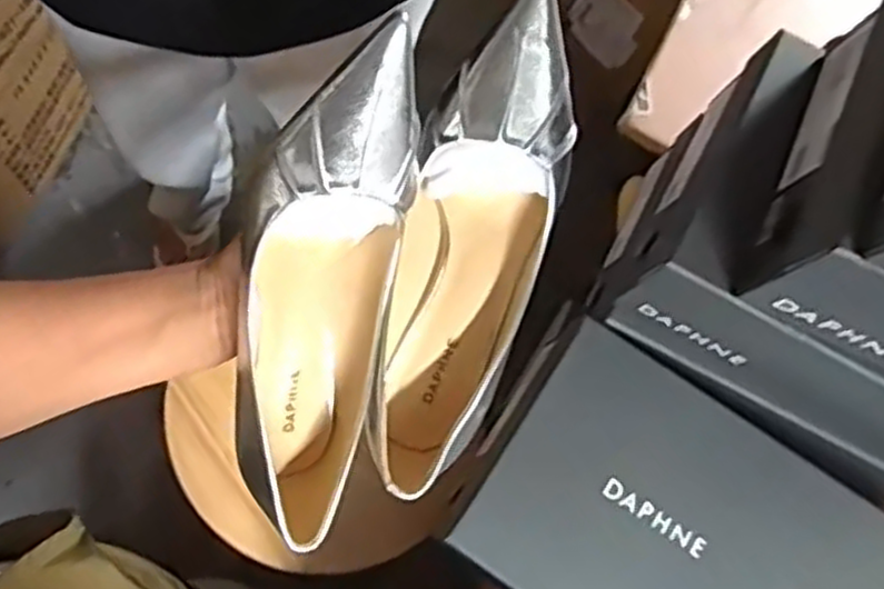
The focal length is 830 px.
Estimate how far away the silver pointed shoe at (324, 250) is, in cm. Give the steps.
Edge pixels: (403, 15), (290, 550)
Actual size across the view ≈ 26.7 cm
Size in the image = √((403 - 290)² + (550 - 15)²) = 547 px
Depth = focal length · actual size / size in the image = 830 · 26.7 / 547 = 40.5 cm
